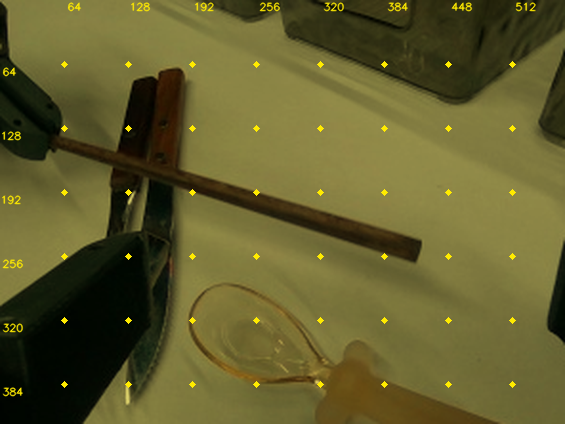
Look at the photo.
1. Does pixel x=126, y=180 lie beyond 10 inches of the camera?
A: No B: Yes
A
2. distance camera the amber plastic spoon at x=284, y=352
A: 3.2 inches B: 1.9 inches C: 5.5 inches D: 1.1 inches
C
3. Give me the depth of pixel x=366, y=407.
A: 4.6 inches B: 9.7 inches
A
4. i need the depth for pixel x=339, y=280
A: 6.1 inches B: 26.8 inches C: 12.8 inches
A
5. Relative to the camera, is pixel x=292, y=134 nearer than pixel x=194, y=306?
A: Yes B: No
B
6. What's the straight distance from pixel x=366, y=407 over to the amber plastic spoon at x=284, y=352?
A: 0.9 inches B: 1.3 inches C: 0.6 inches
B
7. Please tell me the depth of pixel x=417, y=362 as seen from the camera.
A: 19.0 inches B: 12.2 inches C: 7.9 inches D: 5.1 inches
D
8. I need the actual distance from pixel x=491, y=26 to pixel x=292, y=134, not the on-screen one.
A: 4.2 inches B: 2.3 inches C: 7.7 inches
A
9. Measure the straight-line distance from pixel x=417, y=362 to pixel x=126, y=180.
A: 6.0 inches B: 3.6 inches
A
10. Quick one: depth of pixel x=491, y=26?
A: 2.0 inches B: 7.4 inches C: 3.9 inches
B
